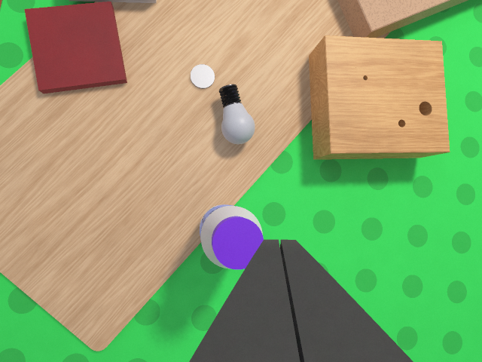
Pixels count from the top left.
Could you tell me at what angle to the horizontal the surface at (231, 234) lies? 0°
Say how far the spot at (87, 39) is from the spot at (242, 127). 5.9 inches
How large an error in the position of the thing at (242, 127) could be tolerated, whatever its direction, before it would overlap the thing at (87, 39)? 3.1 inches
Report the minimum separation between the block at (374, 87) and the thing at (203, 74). 3.6 inches
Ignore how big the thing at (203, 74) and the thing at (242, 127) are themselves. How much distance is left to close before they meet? 0.5 inches
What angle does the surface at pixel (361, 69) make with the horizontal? 0°
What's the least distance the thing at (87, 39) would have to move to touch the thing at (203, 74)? 2.2 inches
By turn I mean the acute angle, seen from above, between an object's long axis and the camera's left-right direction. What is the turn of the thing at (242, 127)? 75°
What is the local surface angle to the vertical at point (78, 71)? 90°
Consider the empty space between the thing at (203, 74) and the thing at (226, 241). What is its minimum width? 4.2 inches
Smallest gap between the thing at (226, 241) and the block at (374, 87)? 3.3 inches
